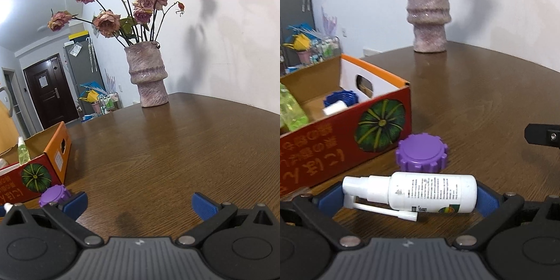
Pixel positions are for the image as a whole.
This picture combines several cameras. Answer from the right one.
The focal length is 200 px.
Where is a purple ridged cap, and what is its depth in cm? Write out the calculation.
Position in the image: (422, 154)
Edge pixels: (395, 151), (447, 153)
Apparent size = sqrt((447 - 395)**2 + (153 - 151)**2) = 52 px
Physical size ~ 5.2 cm
Depth = focal length * physical size / apparent size = 200 * 5.2 / 52 = 20.0 cm
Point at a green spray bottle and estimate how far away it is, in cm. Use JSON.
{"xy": [286, 102], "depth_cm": 25.3}
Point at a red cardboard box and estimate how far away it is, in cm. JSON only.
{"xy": [308, 148], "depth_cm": 16.0}
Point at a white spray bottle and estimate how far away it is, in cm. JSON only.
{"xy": [423, 192], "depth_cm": 12.2}
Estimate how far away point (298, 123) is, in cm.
25.3
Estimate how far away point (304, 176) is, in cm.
17.1
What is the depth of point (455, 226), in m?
0.15
